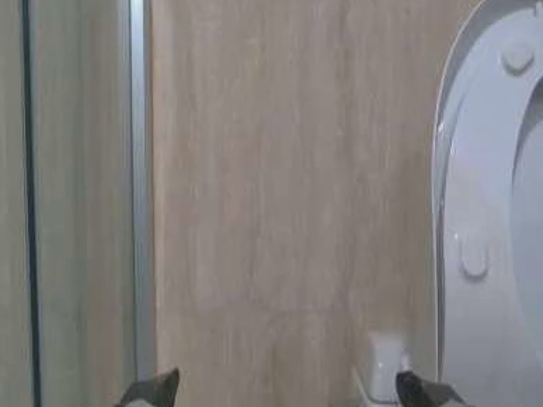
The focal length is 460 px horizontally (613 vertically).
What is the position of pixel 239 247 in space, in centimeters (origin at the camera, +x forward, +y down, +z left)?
(81.4, 6.0, 6.1)

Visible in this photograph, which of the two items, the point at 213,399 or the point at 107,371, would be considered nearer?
the point at 107,371

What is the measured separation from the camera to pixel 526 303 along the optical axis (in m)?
0.570

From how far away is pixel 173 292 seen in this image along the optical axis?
2.640ft

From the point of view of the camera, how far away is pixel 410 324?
824 mm

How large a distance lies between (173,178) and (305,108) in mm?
254

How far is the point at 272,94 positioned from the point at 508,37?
0.383 m

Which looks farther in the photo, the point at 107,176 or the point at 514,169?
the point at 107,176

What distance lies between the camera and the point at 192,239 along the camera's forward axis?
2.664 feet

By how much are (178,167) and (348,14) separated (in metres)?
0.368

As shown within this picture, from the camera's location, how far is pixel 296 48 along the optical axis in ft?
2.737

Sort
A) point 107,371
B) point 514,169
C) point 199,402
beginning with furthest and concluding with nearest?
point 199,402, point 107,371, point 514,169

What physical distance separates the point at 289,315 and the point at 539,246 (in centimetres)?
40.0

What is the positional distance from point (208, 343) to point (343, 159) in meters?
0.345

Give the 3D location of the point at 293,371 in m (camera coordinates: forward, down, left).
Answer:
(0.801, 0.224, -0.037)

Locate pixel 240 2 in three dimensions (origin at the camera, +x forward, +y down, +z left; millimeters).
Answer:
(829, -267, 58)

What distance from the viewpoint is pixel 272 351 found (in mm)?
802

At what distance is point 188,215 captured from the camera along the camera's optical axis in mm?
814

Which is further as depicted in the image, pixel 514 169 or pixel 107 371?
pixel 107 371

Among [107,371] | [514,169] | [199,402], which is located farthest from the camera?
[199,402]

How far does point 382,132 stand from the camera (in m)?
0.838

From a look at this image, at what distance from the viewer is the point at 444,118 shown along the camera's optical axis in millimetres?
567

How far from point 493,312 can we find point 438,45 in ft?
1.526
